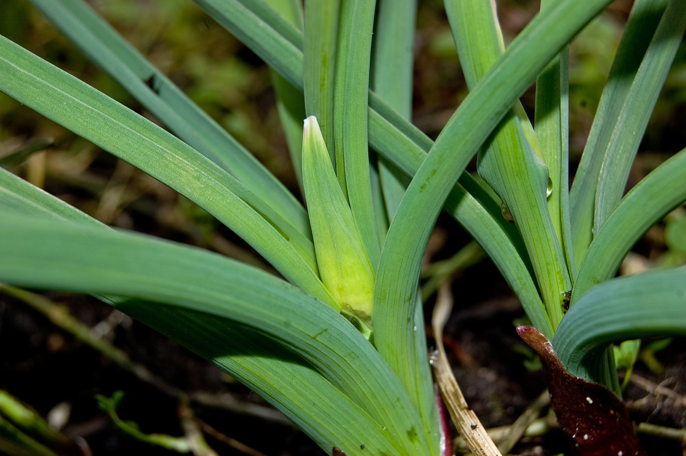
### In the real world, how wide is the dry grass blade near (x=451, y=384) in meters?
0.005 m

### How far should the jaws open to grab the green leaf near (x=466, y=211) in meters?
0.009 m

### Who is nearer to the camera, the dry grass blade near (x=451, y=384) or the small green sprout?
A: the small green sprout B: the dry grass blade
A

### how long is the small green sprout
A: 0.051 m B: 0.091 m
A

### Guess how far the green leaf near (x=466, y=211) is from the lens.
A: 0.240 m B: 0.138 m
B

